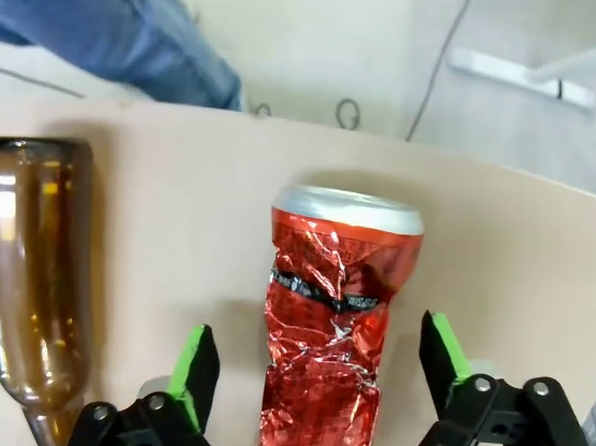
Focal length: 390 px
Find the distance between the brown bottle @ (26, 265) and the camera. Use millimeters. 118 mm
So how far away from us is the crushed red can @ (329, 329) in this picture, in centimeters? 11.5 cm
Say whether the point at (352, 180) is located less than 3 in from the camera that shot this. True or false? False
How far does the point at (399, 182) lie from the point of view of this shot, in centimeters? 14.7 cm
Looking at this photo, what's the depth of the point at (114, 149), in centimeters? 15.4 cm
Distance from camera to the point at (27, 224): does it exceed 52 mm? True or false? True
